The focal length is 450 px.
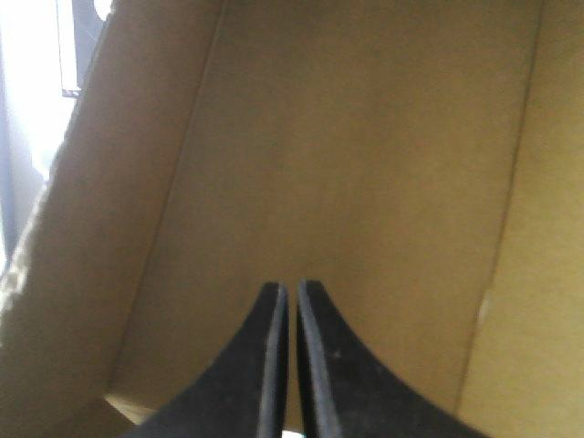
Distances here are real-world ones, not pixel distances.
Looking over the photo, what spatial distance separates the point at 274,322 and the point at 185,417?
0.03m

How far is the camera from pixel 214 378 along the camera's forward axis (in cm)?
7.4

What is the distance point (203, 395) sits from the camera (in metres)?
0.07

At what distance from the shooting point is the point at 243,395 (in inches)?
2.71

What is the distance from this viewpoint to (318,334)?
0.290 ft

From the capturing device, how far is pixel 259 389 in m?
0.07

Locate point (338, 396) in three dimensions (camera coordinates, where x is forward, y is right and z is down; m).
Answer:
(0.068, 0.008, 0.030)

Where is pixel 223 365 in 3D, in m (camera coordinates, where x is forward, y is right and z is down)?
(0.078, -0.011, 0.029)

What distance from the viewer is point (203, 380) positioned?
7.4 cm

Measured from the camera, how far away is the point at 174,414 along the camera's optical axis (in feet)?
0.21

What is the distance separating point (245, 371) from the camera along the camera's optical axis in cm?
7.6

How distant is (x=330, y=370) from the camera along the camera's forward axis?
76 millimetres

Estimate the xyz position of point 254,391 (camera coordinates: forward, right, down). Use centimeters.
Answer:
(7.0, -0.5, 3.0)

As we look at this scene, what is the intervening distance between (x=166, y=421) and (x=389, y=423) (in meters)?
0.03
